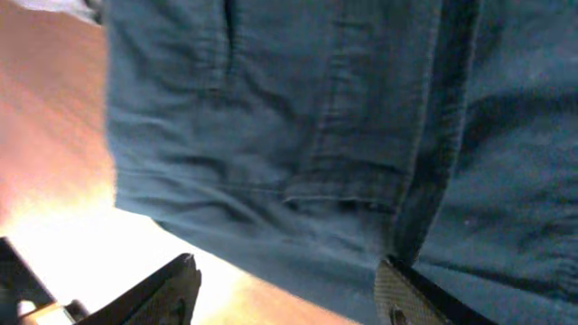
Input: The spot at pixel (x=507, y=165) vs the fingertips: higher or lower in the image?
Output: Higher
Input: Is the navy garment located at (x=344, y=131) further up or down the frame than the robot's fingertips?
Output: Up
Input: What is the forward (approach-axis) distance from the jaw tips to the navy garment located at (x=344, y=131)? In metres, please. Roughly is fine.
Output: 0.05m
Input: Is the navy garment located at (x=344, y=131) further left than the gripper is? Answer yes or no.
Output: No
